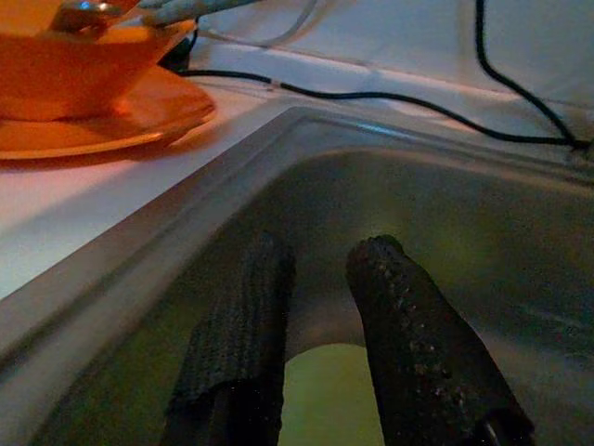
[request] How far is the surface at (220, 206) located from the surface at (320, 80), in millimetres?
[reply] Around 240 millimetres.
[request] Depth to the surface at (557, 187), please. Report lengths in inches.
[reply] Around 10.8 inches.
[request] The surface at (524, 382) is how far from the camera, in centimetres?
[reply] Around 31.1 centimetres.
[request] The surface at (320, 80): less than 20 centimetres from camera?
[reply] No.
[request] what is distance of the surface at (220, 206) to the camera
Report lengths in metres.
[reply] Around 0.181 metres.
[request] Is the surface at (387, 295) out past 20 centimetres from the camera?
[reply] No.
